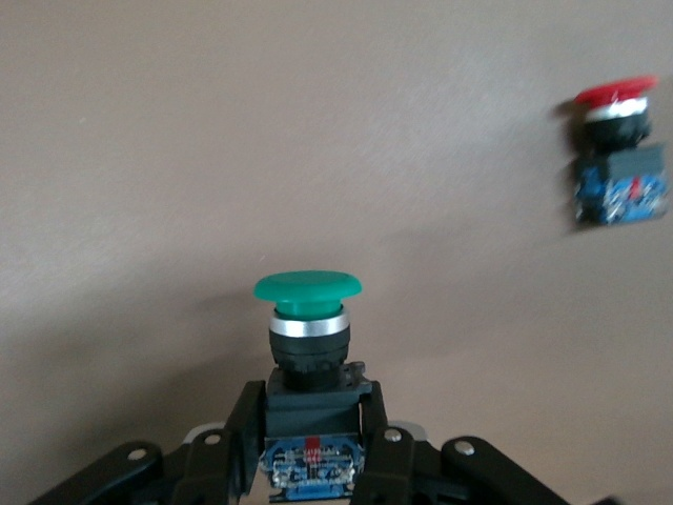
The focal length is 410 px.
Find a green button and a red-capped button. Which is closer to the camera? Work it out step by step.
Green button: pixel (307, 295), depth ≈ 13.7 cm
Red-capped button: pixel (608, 94), depth ≈ 22.0 cm
Comparison: 13.7 < 22.0
Answer: green button
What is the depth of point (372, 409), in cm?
13.4
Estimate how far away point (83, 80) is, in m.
0.230
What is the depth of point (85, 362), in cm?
24.8
